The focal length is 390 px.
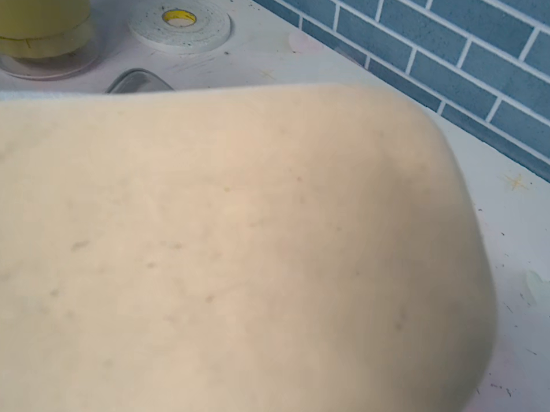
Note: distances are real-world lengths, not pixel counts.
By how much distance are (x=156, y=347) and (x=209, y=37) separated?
55.3 cm

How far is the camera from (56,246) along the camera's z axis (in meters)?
0.07

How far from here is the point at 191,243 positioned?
64mm

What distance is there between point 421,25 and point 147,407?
53.1cm

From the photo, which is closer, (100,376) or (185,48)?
(100,376)

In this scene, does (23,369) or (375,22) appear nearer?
(23,369)

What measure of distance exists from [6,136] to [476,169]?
18.80 inches

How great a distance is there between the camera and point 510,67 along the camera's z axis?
1.404 ft

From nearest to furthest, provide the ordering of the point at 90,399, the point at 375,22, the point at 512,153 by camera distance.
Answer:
the point at 90,399 → the point at 512,153 → the point at 375,22

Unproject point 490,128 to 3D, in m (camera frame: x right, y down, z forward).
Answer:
(0.283, -0.095, 0.476)

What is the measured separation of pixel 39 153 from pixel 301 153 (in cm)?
4.6

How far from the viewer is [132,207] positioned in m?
0.07

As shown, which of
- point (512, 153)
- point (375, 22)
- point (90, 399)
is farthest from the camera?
point (375, 22)

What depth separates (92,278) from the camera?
6.6 cm

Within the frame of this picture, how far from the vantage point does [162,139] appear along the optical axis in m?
0.07

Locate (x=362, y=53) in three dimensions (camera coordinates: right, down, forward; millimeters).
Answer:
(130, -204, 560)

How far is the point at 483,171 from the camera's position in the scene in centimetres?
44.7

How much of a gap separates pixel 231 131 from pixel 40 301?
3.9 cm

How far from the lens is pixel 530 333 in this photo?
1.033 ft

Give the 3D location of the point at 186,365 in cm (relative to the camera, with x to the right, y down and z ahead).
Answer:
(-1.2, 2.2, 5.9)

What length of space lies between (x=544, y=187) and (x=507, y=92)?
11.9 cm

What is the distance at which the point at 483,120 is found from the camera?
480mm
